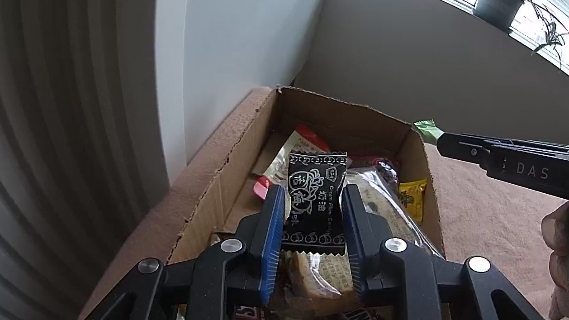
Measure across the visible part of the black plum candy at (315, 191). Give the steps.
Actual size ~ 4.4 cm
Edge pixels: (313, 253), (317, 153)
Apparent size = sqrt((317 - 313)**2 + (253 - 153)**2) = 100 px
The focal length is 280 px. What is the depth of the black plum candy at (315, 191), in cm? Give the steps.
Distance = focal length * actual size / apparent size = 280 * 4.4 / 100 = 12.3 cm
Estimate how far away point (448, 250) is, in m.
0.248
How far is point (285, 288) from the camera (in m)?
0.147
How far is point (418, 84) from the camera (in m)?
0.802
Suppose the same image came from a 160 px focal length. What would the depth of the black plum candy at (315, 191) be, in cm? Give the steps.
Distance = focal length * actual size / apparent size = 160 * 4.4 / 100 = 7.0 cm
